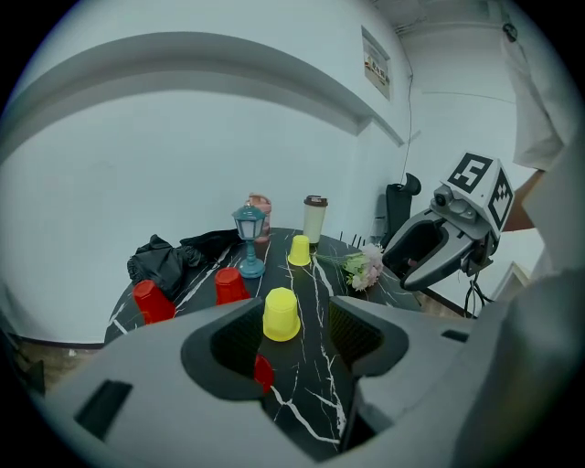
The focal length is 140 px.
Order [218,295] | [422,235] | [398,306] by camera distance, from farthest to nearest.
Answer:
1. [398,306]
2. [218,295]
3. [422,235]

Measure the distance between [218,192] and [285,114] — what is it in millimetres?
489

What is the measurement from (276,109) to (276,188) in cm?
39.1

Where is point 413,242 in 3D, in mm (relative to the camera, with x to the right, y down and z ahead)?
(187, 18, 175)

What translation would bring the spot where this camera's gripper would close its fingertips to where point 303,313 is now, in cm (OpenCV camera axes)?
(1.1, 11.8, 15.2)

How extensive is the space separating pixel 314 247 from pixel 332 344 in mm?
362

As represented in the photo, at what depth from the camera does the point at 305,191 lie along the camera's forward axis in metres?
0.79

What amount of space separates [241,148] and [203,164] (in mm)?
174

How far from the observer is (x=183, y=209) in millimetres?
470

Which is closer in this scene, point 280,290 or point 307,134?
point 280,290

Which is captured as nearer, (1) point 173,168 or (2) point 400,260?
(2) point 400,260

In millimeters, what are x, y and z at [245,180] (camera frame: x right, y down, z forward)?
(-218, -226, 577)

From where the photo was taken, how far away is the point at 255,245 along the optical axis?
20.10 inches

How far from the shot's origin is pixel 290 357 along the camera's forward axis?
0.577 feet

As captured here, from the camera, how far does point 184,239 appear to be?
45.8 cm

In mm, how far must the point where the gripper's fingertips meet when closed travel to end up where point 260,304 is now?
37

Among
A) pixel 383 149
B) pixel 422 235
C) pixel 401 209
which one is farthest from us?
pixel 401 209

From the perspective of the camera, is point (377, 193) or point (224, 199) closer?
point (224, 199)

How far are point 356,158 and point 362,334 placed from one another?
1113 millimetres

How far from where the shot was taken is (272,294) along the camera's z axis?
211 mm

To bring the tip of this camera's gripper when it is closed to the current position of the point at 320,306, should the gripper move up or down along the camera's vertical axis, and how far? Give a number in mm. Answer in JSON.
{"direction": "down", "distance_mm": 115}

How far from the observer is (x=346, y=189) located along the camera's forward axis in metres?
0.99

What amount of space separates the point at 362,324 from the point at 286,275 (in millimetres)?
323

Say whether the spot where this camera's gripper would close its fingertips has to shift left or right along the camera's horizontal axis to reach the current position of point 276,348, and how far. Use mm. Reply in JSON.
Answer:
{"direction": "left", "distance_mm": 38}

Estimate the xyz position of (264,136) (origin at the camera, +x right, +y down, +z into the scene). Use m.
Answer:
(-0.133, -0.428, 0.546)

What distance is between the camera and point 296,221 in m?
0.83

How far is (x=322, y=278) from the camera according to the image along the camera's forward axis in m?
0.37
